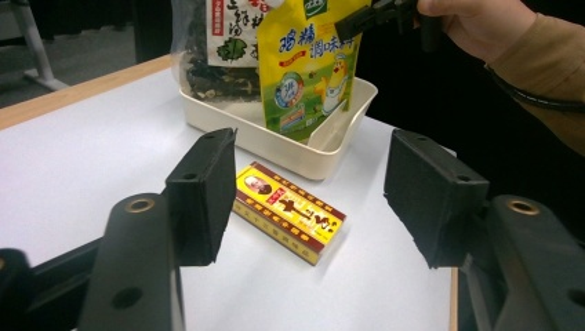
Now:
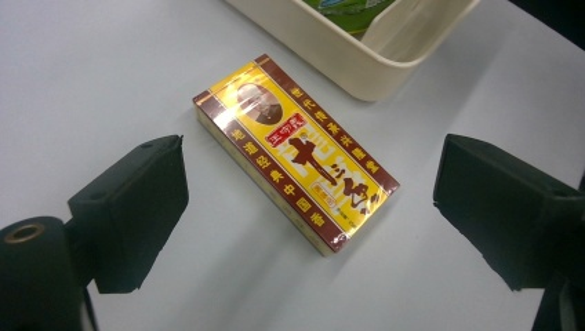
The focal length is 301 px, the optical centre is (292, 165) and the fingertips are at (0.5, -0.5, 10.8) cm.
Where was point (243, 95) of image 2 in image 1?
[248, 182]
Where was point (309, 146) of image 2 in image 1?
[291, 202]
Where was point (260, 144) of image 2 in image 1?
[263, 204]
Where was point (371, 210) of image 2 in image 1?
[334, 230]
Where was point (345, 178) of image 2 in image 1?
[315, 215]
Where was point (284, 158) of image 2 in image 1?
[278, 209]
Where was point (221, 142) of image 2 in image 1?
[237, 211]
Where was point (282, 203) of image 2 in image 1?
[281, 235]
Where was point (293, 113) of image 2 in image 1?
[278, 188]
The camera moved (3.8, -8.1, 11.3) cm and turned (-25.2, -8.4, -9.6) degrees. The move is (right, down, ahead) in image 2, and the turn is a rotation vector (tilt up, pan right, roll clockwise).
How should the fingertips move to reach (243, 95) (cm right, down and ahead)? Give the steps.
Match in image 1: (248, 182)
Lens distortion: small
Without the rotation = (248, 182) rotated by (25.2, 8.4, 9.6) degrees = (301, 40)
Disparity in x = 301 − 243 = 58 px
Pixels from centre = 301 − 292 = 9 px
Depth = (focal length × move right − pixels from centre × move ahead) ÷ disparity = (301 × 3.8 − 9 × 11.3) ÷ 58 = (1143.8 − 101.7) ÷ 58 = 1042.1 ÷ 58 = 18.0 cm
Right of the camera = (x − centre x) × depth ÷ focal length = (243 − 292) × 18.0 ÷ 301 = -2.9 cm
Down from the camera = (y − centre y) × depth ÷ focal length = (95 − 165) × 18.0 ÷ 301 = -4.2 cm
From the fingertips = (right, down, depth) − fingertips = (-2.9, -4.2, 18.0) − (0.5, -0.5, 10.8) = (-3.4, -3.7, 7.2) cm
Between the fingers? no
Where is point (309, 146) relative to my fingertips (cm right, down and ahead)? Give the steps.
Match in image 1: (291, 202)
Lens distortion: small
Without the rotation = (291, 202) rotated by (25.2, 8.4, 9.6) degrees = (342, 69)
Disparity in y = 69 − 146 = -77 px
Pixels from centre = 69 − 165 = -96 px
Depth = (focal length × move down − pixels from centre × move ahead) ÷ disparity = (301 × (-8.1) − (-96) × 11.3) ÷ (-77) = (-2438.1 − (-1084.8)) ÷ (-77) = -1353.3 ÷ (-77) = 17.6 cm
Right of the camera = (x − centre x) × depth ÷ focal length = (309 − 292) × 17.6 ÷ 301 = 1.0 cm
Down from the camera = (y − centre y) × depth ÷ focal length = (146 − 165) × 17.6 ÷ 301 = -1.1 cm
From the fingertips = (right, down, depth) − fingertips = (1.0, -1.1, 17.6) − (0.5, -0.5, 10.8) = (0.5, -0.6, 6.8) cm
Between the fingers? no
